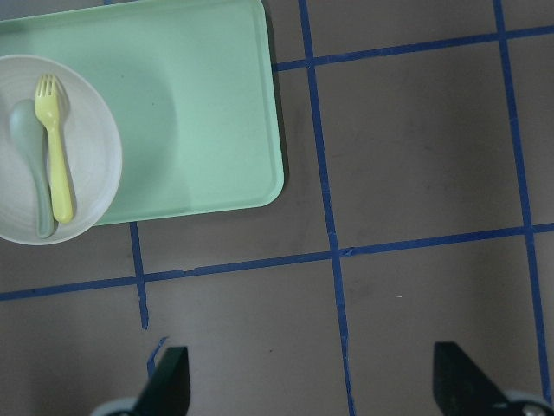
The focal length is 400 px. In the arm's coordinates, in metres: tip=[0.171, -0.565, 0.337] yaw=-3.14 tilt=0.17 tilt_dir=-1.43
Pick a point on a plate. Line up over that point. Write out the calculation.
Plate: pixel (89, 133)
Going straight down, the gripper lands at: (298, 272)
Offset right in the picture ~ -0.256 m
Offset up in the picture ~ 0.177 m
Picture right, in the arm's axes = (cos(yaw), sin(yaw)) = (cos(-3.14), sin(-3.14)) = (-1.000, -0.002)
Picture up, in the arm's axes = (-sin(yaw), cos(yaw)) = (0.002, -1.000)
Move = offset right * picture right + offset up * picture up = -0.256 * (-1.000, -0.002) + 0.177 * (0.002, -1.000) = (0.256, -0.176) m
New position = tip + move = (0.171, -0.565) + (0.256, -0.176) = (0.427, -0.741) m
Distance to move = sqrt(0.256**2 + (-0.176)**2) = 0.311 m
Lined up already (within 0.02 m)? 0.311 >= 0.02, so no
